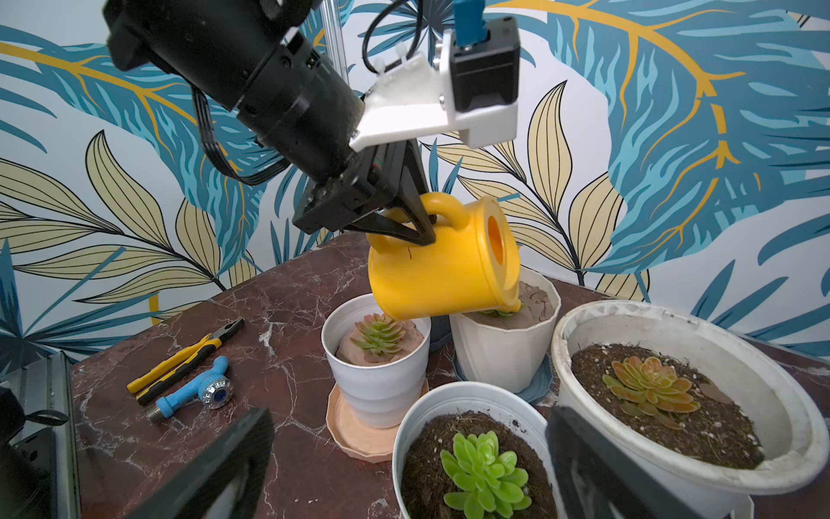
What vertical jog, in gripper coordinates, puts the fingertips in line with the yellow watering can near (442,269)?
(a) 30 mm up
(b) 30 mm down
(b)
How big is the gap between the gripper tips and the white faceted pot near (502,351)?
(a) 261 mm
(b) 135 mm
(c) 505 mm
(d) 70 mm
(a)
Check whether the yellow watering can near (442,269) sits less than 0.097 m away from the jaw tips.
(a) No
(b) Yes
(a)
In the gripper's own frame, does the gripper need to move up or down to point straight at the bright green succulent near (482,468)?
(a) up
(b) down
(b)
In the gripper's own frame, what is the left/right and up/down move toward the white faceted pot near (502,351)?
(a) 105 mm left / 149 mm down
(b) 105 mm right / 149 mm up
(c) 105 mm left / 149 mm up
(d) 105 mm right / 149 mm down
(d)
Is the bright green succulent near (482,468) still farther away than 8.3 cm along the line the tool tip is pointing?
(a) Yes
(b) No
(b)
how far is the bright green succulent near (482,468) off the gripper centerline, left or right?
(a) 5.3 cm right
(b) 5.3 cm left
(a)
